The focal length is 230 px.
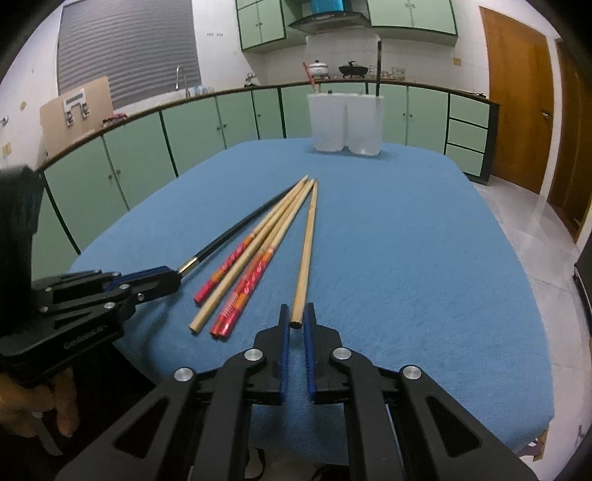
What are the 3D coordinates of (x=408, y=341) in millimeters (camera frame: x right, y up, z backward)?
(70, -56, -121)

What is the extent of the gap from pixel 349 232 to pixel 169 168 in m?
1.565

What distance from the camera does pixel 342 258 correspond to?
0.186 meters

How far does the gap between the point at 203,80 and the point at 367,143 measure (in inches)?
91.00

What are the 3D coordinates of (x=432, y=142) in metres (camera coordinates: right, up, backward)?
(1.189, 0.952, -1.555)

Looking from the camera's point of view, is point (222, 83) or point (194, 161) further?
point (222, 83)

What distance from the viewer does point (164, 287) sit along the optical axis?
151 millimetres

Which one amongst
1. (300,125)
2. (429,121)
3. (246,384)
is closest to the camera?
(246,384)

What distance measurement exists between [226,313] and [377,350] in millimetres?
101

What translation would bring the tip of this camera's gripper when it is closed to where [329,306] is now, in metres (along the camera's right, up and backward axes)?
(0.022, -0.001, -0.021)

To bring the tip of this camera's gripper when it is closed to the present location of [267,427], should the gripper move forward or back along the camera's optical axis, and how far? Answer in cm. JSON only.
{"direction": "back", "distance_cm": 3.7}

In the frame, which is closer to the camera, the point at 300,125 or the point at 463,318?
the point at 463,318

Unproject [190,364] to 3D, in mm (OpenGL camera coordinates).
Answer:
(-68, -72, -122)

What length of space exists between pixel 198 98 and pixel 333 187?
64.74 inches

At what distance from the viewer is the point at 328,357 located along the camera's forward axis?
0.272ft

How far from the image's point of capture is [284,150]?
0.475 meters

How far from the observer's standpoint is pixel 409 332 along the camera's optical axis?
0.412 feet

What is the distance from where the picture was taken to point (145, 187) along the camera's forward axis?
1224 mm

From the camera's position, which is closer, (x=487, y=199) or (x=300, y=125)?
(x=487, y=199)

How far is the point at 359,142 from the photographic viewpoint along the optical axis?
40.1 centimetres

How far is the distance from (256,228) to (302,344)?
128mm

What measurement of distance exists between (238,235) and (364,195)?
0.160 m

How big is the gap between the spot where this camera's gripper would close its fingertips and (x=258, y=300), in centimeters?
4.2

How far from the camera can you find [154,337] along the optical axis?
0.138m

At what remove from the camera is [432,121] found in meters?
1.437

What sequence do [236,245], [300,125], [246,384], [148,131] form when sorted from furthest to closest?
[300,125] > [148,131] > [236,245] > [246,384]

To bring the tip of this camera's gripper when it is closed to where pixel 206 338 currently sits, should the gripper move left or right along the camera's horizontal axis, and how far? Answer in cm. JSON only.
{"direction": "left", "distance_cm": 6.1}
